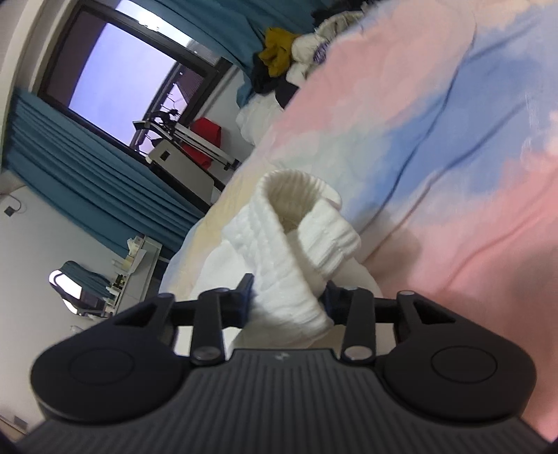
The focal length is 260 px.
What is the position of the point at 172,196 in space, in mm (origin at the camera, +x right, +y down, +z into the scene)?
(-847, -173, 1841)

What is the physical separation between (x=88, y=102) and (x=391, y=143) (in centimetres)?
233.4

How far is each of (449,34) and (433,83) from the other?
0.12m

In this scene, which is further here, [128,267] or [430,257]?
[128,267]

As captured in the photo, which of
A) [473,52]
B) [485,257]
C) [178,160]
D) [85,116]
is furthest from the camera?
[85,116]

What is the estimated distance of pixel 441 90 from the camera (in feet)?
0.77

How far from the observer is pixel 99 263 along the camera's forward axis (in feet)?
5.91

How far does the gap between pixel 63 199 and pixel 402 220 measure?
2530 millimetres

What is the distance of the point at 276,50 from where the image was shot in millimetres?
1113

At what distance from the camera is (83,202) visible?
1.76 meters

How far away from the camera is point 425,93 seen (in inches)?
10.04

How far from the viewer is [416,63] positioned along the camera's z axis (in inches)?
11.34

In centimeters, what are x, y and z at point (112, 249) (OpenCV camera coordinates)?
(-156.2, 27.6, 199.3)

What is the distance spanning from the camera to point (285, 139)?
0.53 m

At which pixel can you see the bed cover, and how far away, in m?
[453, 174], 0.181 m

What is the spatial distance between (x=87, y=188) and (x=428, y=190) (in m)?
2.32

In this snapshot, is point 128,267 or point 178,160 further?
point 128,267

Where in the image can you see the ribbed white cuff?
[296, 222]

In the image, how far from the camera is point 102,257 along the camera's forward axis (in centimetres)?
186.6
